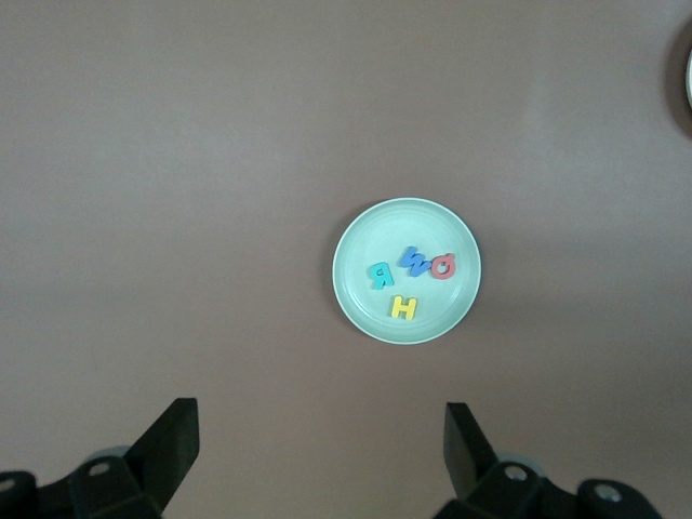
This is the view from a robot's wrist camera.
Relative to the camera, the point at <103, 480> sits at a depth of 4 inches.
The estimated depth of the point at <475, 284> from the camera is 22 inches.
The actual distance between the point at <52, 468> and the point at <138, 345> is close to 10 inches.
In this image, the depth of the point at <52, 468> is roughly 25 inches.
